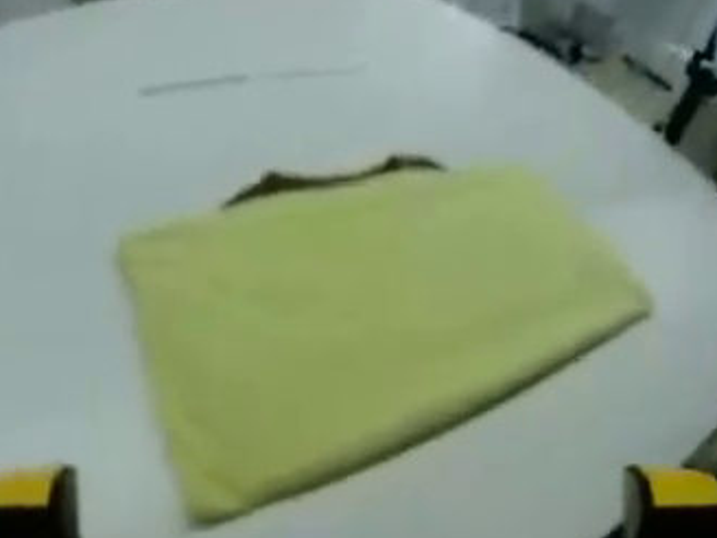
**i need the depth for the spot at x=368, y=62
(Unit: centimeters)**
61.3 cm

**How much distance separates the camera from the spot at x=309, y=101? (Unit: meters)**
0.496 m

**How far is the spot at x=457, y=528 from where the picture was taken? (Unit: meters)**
0.203 m

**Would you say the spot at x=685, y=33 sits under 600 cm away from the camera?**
yes

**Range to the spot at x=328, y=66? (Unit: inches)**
22.9 in

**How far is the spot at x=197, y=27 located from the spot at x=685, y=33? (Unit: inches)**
192.1 in

